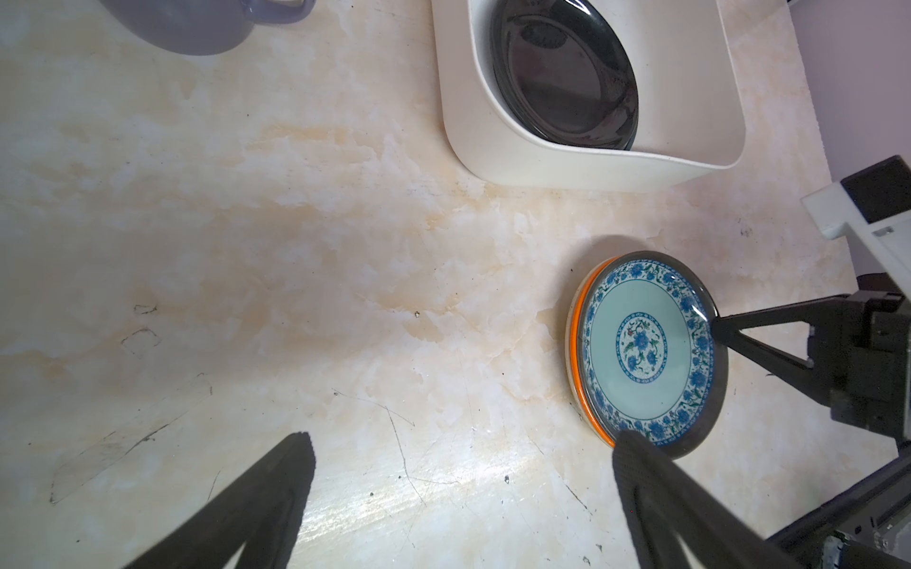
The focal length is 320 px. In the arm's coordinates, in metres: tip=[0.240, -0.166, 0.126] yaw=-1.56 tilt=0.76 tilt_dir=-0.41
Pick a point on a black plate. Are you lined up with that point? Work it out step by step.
Black plate: pixel (564, 76)
Going straight down, the gripper lands at: (389, 398)
Gap right in the picture ≈ 0.140 m
Gap up in the picture ≈ 0.250 m
Picture right, in the arm's axes = (cos(yaw), sin(yaw)) = (cos(-1.56), sin(-1.56)) = (0.011, -1.000)
Picture up, in the arm's axes = (-sin(yaw), cos(yaw)) = (1.000, 0.011)
Move = gap right × picture right + gap up × picture up = 0.140 × (0.011, -1.000) + 0.250 × (1.000, 0.011) = (0.252, -0.137) m
Goal = tip + move = (0.240, -0.166) + (0.252, -0.137) = (0.492, -0.303) m
Length of the move = √(0.252² + (-0.137)²) = 0.287 m
Lined up (within 0.02 m)? 0.287 ≥ 0.02, so no
